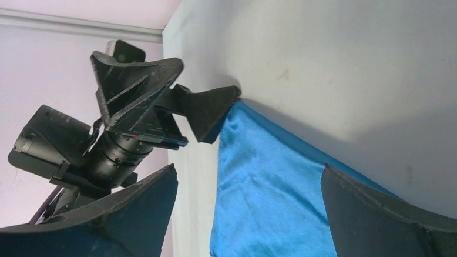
The lateral move that lines the hand up with the cloth near (272, 244) is 2.1 centimeters right.
